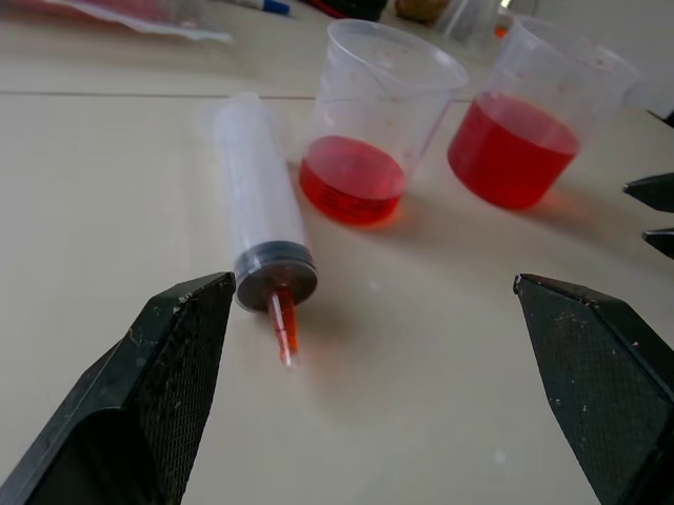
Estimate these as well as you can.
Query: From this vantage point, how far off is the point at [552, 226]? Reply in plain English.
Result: 12.4 inches.
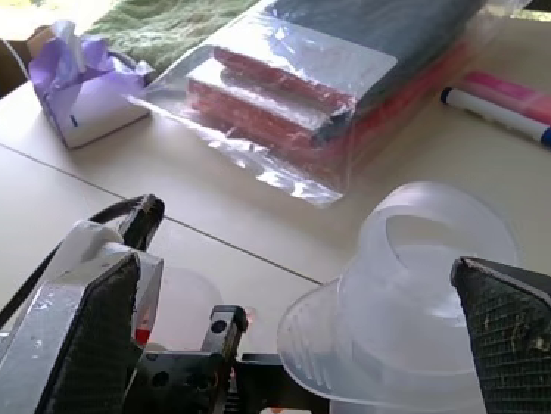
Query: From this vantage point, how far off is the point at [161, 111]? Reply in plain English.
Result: 20.4 inches.
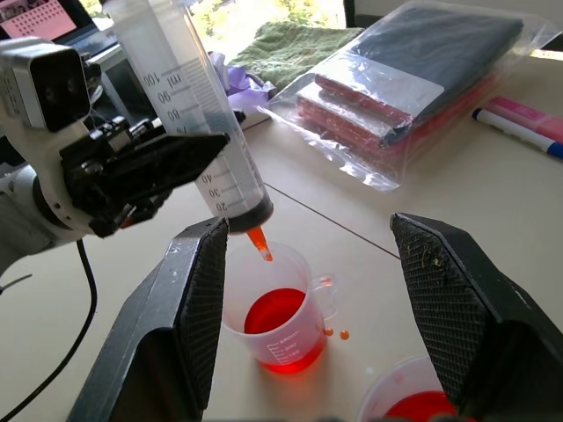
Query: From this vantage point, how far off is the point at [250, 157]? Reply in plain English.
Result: 8.4 inches.
